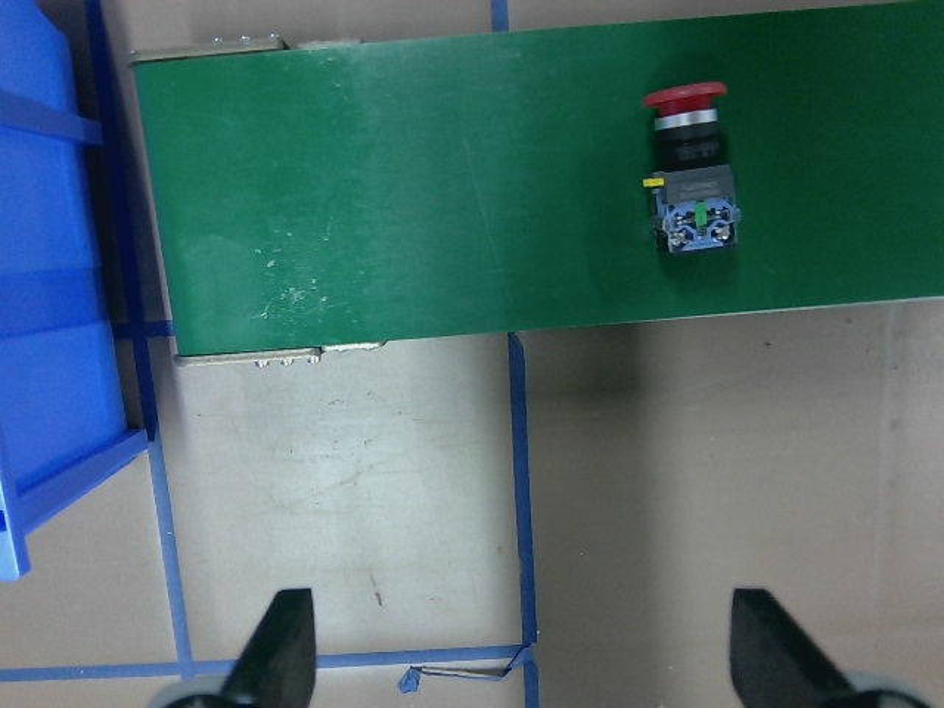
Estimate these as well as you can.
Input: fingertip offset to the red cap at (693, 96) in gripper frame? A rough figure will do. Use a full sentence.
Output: The end effector reaches the red cap at (693, 96) with its fingertips after moving 92 mm to the right, 164 mm up and 194 mm forward.
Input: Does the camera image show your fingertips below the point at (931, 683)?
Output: No.
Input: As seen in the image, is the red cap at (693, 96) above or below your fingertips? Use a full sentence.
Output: The red cap at (693, 96) appears above the fingertips in the image.
